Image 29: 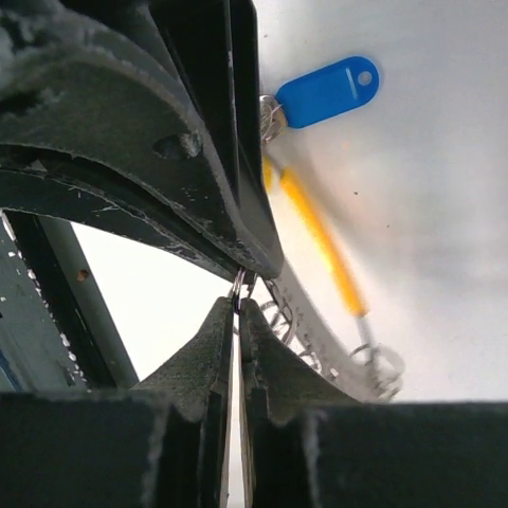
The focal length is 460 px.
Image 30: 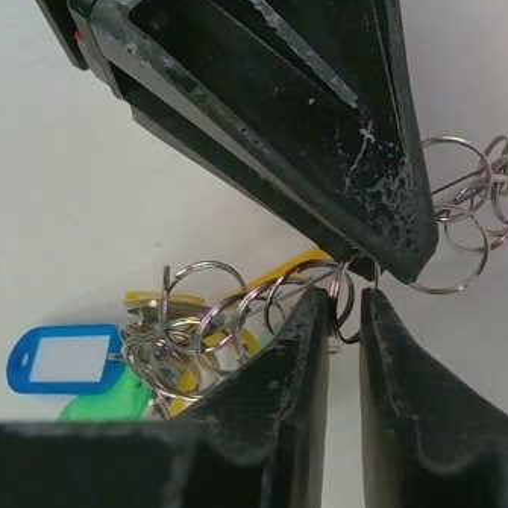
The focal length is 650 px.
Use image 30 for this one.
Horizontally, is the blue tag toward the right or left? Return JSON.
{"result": "left"}
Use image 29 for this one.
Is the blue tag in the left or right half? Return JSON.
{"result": "right"}
